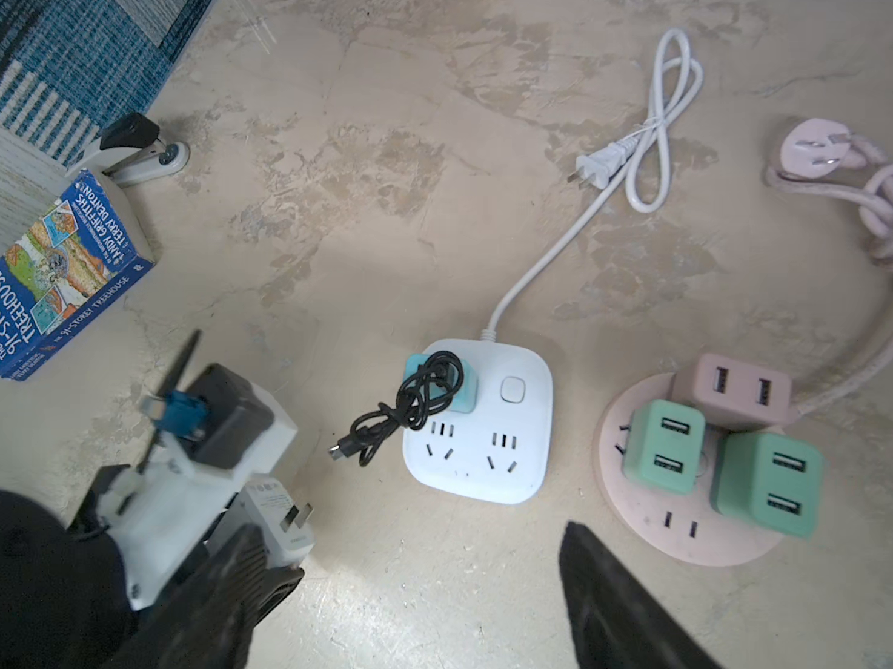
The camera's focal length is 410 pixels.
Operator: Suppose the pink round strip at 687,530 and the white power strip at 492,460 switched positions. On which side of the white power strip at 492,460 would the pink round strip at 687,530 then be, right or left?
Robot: Left
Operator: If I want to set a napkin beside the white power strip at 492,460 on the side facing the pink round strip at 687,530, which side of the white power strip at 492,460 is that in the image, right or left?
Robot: Right
